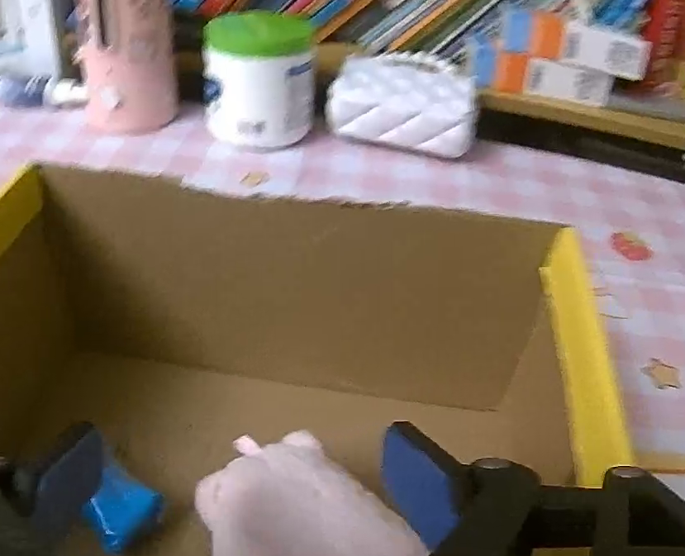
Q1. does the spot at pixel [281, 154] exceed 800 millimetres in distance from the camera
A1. No.

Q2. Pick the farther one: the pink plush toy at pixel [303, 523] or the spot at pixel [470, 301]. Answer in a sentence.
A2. Seen from the camera, of the pink plush toy at pixel [303, 523] and the spot at pixel [470, 301] the further one is the spot at pixel [470, 301].

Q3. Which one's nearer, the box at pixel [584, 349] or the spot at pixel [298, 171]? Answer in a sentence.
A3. Of the box at pixel [584, 349] and the spot at pixel [298, 171], the shallower in depth is the box at pixel [584, 349].

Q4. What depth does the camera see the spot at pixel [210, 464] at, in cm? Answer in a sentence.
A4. The depth of the spot at pixel [210, 464] is 27.6 centimetres.

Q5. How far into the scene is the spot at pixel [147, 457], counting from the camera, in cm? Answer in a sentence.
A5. Relative to the camera, the spot at pixel [147, 457] sits at a depth of 27.4 centimetres.

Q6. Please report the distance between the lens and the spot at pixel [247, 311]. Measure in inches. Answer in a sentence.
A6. The distance from the camera to the spot at pixel [247, 311] is 11.3 inches.

